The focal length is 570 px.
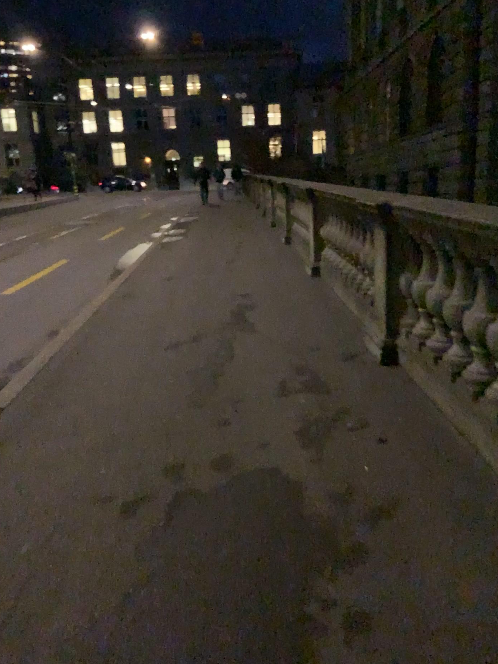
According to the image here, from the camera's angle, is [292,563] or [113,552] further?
[113,552]

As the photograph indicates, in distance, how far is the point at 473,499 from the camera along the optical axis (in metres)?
2.26

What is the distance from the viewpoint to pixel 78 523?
2.35m

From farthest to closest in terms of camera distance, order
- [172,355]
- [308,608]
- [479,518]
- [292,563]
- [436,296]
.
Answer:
[172,355] → [436,296] → [479,518] → [292,563] → [308,608]

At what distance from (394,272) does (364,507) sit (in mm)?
1851

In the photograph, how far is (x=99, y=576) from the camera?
79.5 inches

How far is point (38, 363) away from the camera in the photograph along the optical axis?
451cm

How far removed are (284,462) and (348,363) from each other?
134 cm

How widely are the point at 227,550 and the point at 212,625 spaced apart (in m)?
0.37

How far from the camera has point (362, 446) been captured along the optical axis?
275 centimetres

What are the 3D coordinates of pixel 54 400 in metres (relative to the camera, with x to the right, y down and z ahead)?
(-1.25, 0.44, 3.69)

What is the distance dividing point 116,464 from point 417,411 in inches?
62.3

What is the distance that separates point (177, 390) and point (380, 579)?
208 centimetres

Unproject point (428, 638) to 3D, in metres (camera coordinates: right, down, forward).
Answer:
(0.51, 0.88, 1.64)

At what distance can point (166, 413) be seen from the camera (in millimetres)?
3351

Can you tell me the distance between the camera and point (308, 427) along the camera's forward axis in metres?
3.01

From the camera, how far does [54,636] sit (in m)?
1.76

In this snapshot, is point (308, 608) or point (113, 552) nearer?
point (308, 608)

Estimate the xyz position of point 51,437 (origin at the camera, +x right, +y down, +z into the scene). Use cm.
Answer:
(-108, 58, 315)

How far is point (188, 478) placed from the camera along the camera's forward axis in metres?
2.62

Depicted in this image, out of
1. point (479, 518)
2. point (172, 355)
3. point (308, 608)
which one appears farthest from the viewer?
point (172, 355)

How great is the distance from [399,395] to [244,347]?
151 cm
